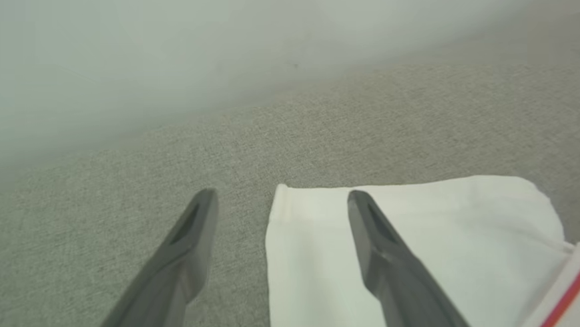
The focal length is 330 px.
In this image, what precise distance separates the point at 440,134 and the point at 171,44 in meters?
0.241

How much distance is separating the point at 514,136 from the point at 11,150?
1.433ft

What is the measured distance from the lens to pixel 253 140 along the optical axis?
21.4 cm

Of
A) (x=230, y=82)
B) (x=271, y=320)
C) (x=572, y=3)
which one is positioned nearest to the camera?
(x=271, y=320)

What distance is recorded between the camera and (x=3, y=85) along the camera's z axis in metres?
0.261

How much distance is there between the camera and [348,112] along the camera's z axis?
22.7 centimetres

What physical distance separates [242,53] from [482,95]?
0.221m

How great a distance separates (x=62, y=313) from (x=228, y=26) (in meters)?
0.267

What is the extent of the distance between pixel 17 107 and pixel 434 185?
348mm

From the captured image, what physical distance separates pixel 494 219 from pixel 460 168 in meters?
0.037

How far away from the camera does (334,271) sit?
150 millimetres

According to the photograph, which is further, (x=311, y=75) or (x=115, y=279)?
(x=311, y=75)

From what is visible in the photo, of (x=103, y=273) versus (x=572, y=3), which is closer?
(x=103, y=273)

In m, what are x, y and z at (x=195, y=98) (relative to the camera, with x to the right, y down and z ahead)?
(-0.104, -0.071, 0.353)

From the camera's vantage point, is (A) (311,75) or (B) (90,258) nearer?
(B) (90,258)

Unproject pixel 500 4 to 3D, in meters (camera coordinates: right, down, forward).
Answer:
(0.274, -0.208, 0.440)

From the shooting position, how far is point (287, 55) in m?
0.363

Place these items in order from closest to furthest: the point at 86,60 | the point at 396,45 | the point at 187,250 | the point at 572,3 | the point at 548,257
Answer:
the point at 187,250 < the point at 548,257 < the point at 86,60 < the point at 396,45 < the point at 572,3

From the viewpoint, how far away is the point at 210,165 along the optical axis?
7.79 inches

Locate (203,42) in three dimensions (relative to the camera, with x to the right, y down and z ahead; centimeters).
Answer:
(-8.4, -11.6, 31.1)

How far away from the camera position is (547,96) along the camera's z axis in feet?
0.787

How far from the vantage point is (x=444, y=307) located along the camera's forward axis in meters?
0.069

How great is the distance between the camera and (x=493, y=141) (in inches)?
8.74
